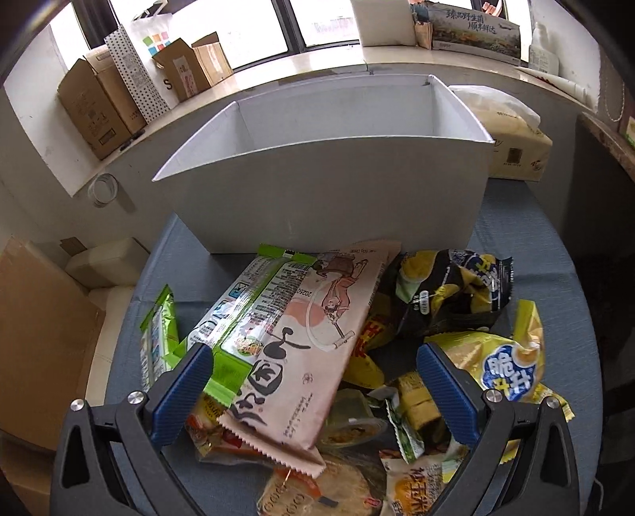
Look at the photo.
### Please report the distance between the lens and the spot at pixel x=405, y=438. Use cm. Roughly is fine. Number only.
11

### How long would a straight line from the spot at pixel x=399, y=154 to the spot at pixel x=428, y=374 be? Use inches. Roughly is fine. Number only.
5

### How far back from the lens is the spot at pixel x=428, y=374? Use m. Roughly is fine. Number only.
0.09

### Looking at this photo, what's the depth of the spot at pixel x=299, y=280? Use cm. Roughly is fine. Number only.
20

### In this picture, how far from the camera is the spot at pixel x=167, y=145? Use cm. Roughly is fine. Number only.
39

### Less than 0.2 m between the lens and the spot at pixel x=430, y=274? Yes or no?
yes

